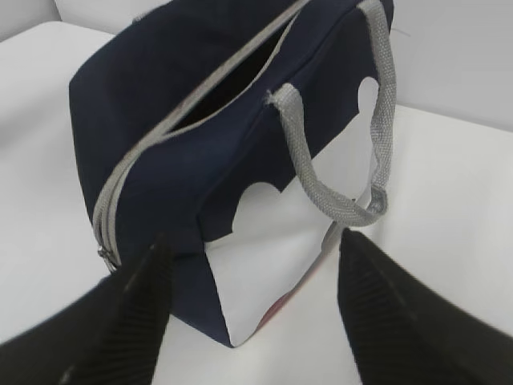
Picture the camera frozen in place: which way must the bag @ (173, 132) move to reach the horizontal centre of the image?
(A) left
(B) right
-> (B)
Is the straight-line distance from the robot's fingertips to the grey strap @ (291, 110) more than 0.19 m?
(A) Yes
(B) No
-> (B)
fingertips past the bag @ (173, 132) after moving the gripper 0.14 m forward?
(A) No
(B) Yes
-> (B)
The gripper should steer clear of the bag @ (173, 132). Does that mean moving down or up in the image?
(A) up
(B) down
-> (B)
